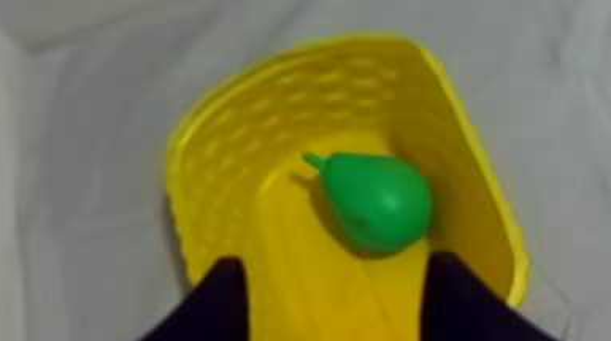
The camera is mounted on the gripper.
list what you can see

A green toy pear, a yellow basket, two dark gripper fingers and a light grey cloth-like surface.

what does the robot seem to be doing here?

It looks like it's picking up a green pear from a yellow basket or has just placed it there.

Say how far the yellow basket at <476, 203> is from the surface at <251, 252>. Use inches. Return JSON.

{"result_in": 7.3}

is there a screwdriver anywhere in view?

No, no screwdriver.

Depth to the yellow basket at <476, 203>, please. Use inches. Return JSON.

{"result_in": 14.5}

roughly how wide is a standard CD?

About 12 cm across.

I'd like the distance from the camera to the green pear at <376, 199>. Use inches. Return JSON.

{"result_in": 16.9}

